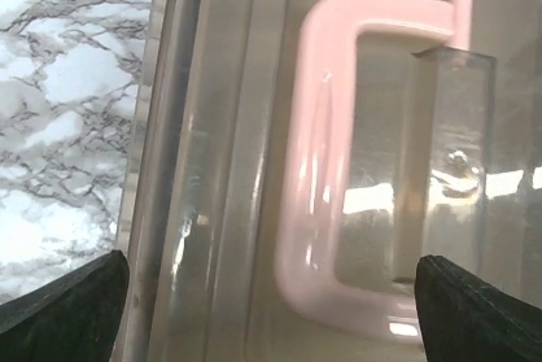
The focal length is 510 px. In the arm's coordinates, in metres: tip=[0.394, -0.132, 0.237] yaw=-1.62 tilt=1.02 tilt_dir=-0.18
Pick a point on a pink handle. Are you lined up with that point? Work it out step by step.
Pink handle: at (319, 147)
Spot straight below the gripper: (270, 268)
Gap right in the picture ≈ 0.015 m
Gap up in the picture ≈ 0.038 m
Picture right, in the arm's axes = (cos(yaw), sin(yaw)) = (cos(-1.62), sin(-1.62)) = (-0.049, -0.999)
Picture up, in the arm's axes = (-sin(yaw), cos(yaw)) = (0.999, -0.049)
Move = gap right × picture right + gap up × picture up = 0.015 × (-0.049, -0.999) + 0.038 × (0.999, -0.049) = (0.037, -0.017) m
Goal = tip + move = (0.394, -0.132) + (0.037, -0.017) = (0.431, -0.149) m
Length of the move = √(0.037² + (-0.017)²) = 0.041 m
Lined up (within 0.02 m)? 0.041 ≥ 0.02, so no
